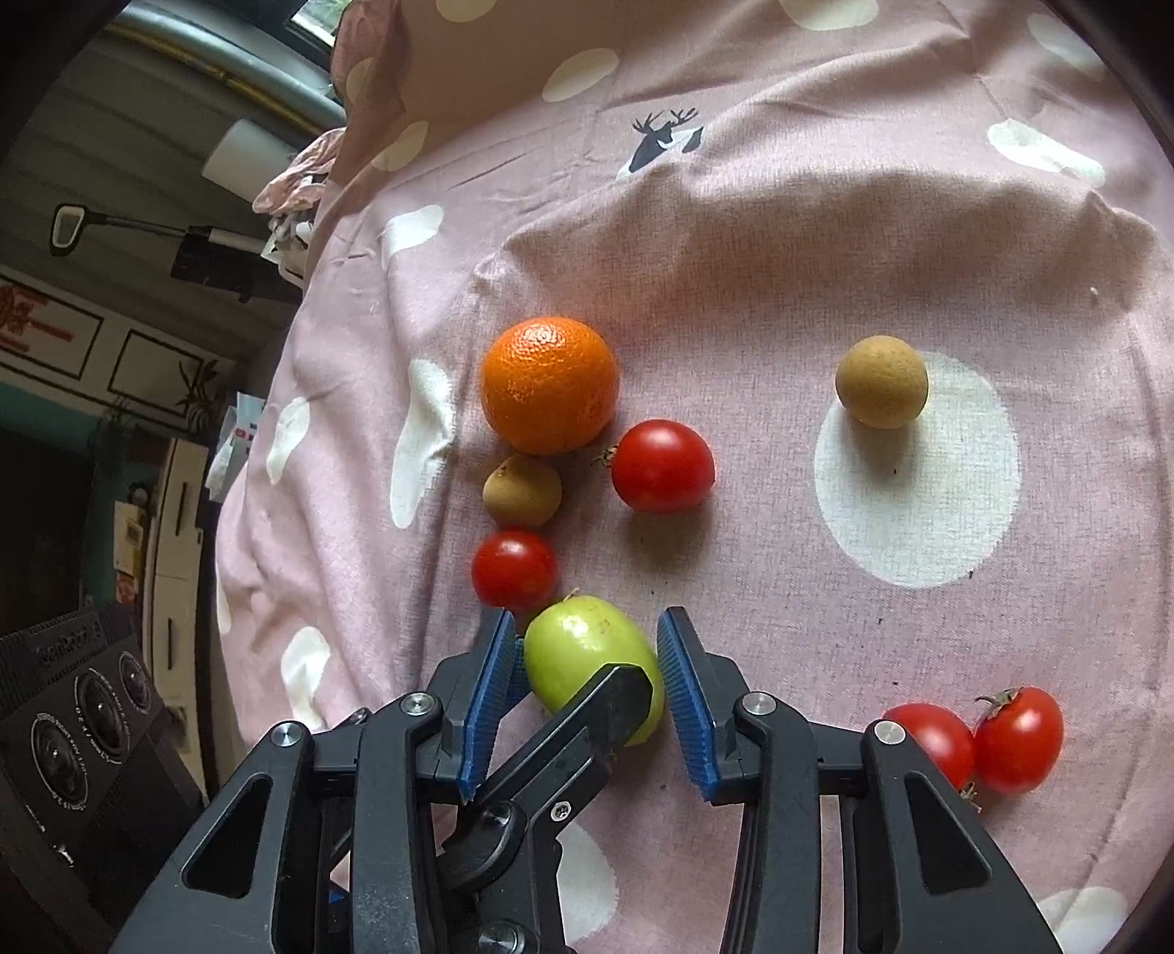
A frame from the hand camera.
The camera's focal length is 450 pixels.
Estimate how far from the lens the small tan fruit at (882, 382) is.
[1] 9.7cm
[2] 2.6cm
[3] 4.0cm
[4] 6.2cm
1
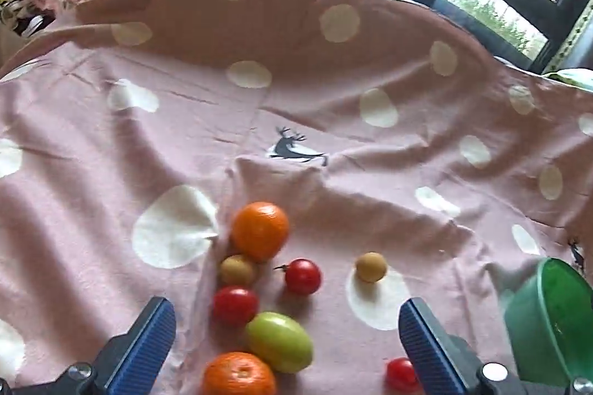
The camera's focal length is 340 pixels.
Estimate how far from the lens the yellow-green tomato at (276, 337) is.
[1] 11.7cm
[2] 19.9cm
2
